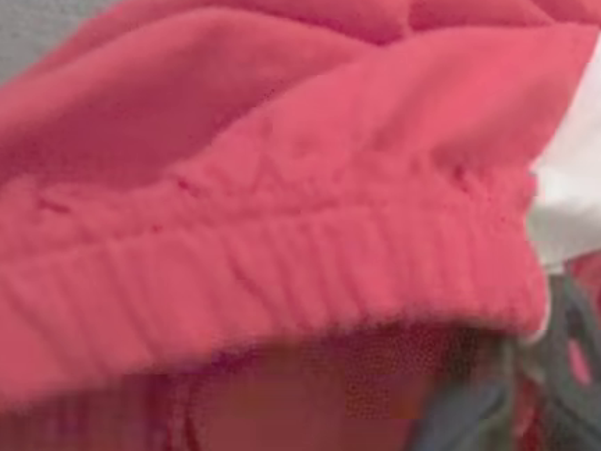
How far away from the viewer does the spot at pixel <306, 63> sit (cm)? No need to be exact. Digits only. 11
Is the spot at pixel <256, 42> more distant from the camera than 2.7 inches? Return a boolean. true
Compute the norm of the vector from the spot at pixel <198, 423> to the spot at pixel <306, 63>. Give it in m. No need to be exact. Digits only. 0.05
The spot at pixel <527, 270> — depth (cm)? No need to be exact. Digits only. 9
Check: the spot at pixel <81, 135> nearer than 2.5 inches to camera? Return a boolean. false
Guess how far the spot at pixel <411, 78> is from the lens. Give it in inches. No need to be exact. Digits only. 4
